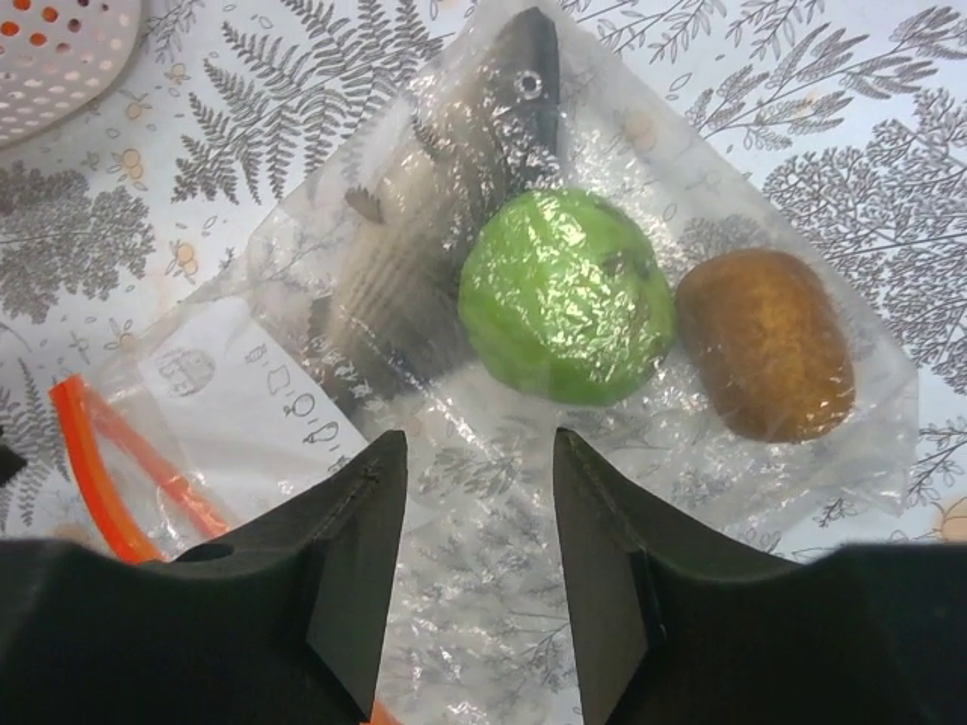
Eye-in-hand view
If a reach ended at the round light green toy fruit at pixel (565, 295) instead of the brown toy food at pixel (763, 340), which way must the arm go to fix it, right or left? Answer: right
If I poke the left side of the round light green toy fruit at pixel (565, 295), as seen in the image, does it move closer to the brown toy food at pixel (763, 340)? Answer: yes
